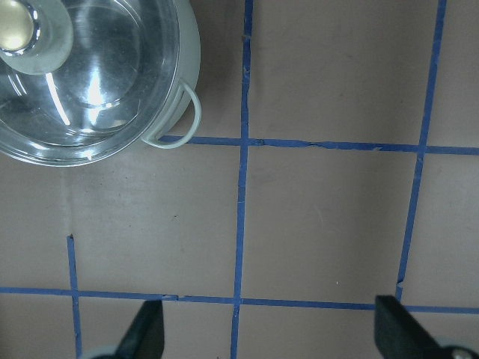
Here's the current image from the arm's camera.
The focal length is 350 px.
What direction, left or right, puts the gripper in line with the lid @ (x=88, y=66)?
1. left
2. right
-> 1. left
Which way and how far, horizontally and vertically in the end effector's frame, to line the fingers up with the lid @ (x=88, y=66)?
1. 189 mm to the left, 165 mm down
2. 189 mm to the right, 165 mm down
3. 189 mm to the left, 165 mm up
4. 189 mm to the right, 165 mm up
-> 3. 189 mm to the left, 165 mm up
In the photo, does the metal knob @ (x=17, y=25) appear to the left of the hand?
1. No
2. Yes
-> 2. Yes
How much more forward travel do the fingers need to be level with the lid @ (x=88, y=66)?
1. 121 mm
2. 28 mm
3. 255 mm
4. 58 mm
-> 3. 255 mm
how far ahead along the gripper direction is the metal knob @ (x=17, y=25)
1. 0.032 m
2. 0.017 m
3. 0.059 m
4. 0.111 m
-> 4. 0.111 m
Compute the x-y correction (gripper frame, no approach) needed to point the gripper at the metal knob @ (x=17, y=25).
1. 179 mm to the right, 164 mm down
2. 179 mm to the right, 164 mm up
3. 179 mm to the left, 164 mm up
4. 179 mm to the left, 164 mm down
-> 3. 179 mm to the left, 164 mm up
